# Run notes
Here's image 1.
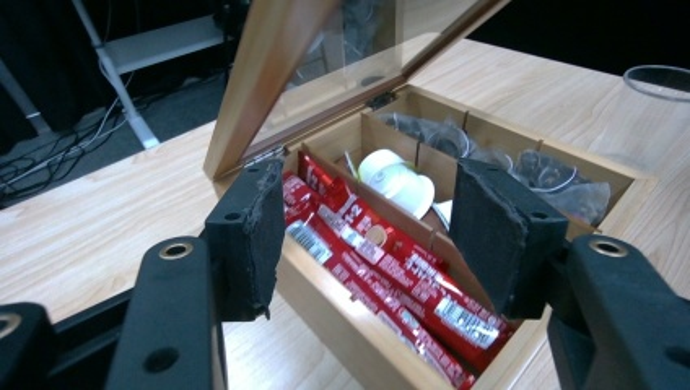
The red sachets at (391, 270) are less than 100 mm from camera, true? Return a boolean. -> False
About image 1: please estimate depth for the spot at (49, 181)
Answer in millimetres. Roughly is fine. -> 1479 mm.
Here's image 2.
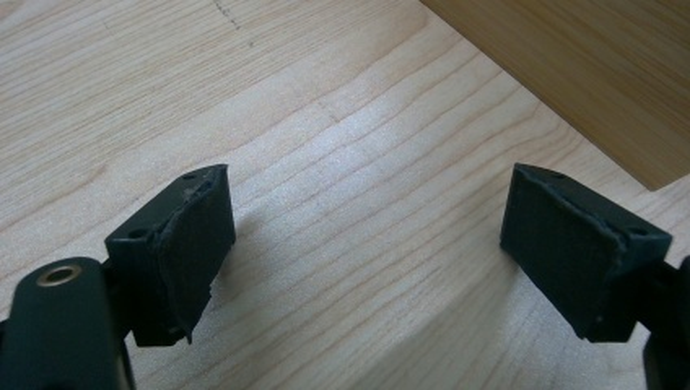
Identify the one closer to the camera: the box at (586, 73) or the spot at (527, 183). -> The spot at (527, 183).
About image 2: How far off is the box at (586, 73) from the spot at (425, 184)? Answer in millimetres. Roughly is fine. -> 57 mm.
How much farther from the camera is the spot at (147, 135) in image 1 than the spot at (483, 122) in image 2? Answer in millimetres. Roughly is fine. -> 1536 mm.
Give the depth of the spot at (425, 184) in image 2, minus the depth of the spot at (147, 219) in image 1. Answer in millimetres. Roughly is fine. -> -236 mm.
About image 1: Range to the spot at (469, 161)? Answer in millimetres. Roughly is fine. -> 105 mm.
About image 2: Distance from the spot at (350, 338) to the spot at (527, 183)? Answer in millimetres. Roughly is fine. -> 57 mm.
